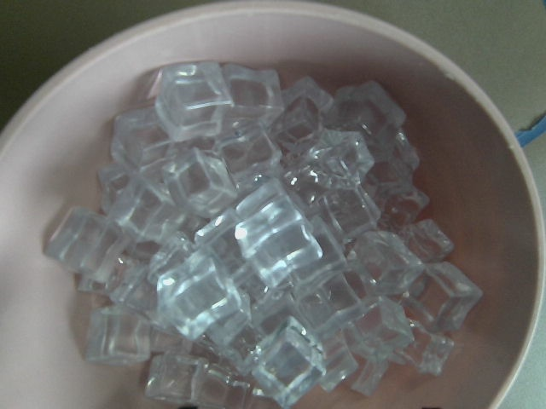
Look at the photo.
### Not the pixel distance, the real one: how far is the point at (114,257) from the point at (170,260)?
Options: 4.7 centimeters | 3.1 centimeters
3.1 centimeters

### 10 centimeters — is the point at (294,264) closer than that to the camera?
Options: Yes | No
No

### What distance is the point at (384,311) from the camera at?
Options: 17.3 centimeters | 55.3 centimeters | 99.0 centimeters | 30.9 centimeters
17.3 centimeters

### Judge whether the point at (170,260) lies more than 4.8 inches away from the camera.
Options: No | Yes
Yes

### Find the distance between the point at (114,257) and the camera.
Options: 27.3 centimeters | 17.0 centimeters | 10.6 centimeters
17.0 centimeters

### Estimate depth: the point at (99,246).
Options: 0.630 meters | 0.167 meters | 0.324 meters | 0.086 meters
0.167 meters

